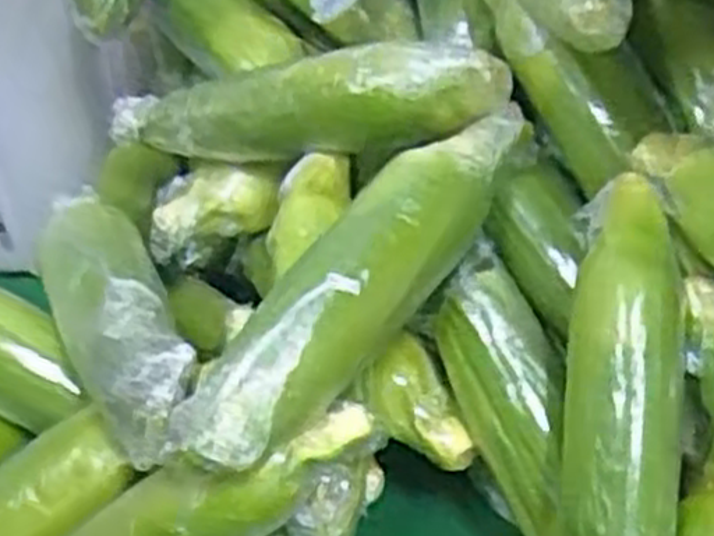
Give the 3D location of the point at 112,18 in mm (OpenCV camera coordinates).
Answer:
(-149, -151, 655)

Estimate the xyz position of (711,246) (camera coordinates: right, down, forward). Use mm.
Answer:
(166, -10, 503)

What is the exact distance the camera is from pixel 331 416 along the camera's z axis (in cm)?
48.5

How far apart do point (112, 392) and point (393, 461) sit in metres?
0.188

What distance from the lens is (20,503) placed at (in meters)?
0.525

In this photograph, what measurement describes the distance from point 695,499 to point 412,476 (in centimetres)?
17.0

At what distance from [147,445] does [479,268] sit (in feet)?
0.630

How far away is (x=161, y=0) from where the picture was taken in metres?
0.713

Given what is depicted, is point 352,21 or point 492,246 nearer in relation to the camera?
point 492,246

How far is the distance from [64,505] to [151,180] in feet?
0.867

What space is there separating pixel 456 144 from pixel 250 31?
19.1 centimetres

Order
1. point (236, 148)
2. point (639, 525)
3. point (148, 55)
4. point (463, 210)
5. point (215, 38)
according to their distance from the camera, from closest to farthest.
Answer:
point (639, 525) → point (463, 210) → point (236, 148) → point (215, 38) → point (148, 55)

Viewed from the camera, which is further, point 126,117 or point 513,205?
point 126,117

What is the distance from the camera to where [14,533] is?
51.9cm

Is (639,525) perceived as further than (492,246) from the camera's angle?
No

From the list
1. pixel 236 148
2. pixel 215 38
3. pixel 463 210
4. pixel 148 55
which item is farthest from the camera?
pixel 148 55

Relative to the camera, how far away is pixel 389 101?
0.567 meters

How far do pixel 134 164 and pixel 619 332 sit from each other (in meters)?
0.372

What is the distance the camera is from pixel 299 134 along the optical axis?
23.87 inches

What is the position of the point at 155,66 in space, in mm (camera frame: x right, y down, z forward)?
(-144, -144, 770)

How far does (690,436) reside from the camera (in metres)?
0.540

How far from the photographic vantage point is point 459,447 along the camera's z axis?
0.554 m

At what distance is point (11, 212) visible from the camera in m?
0.740
